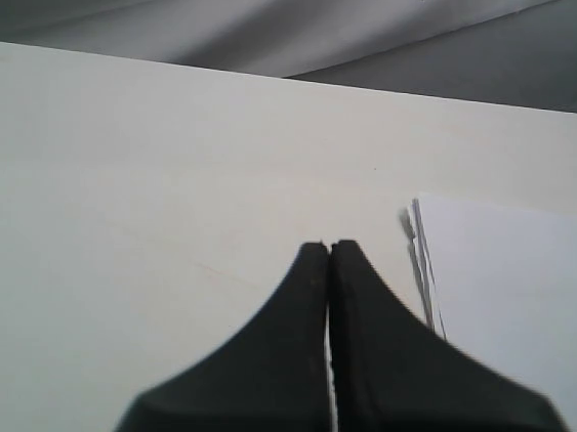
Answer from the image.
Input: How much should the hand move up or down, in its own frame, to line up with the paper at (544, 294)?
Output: down 6.1 in
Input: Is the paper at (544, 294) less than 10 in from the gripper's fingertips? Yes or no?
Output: no
